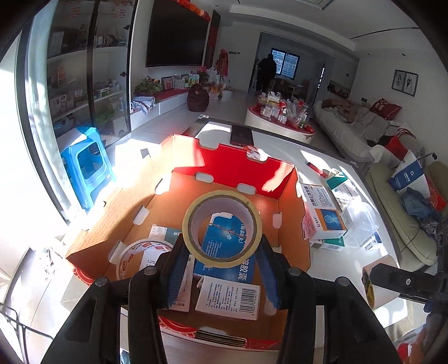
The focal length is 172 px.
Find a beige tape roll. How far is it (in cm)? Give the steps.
Location: (193, 224)
Edge pixels: (209, 191), (234, 266)
Span in the image = √((234 - 209)² + (266 - 191)²) = 79 px
Actual span ≈ 4.4 cm
Depth = focal length × actual span / span in the image = 172 × 4.4 / 79 = 9.6 cm
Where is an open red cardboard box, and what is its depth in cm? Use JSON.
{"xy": [241, 168], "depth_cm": 31.6}
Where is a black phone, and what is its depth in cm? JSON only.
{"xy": [241, 134], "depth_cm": 55.2}
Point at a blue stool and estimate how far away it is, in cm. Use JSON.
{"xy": [84, 168], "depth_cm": 98.3}
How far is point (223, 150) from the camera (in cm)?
29.9
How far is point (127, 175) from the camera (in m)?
0.216
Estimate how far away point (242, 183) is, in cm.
33.7
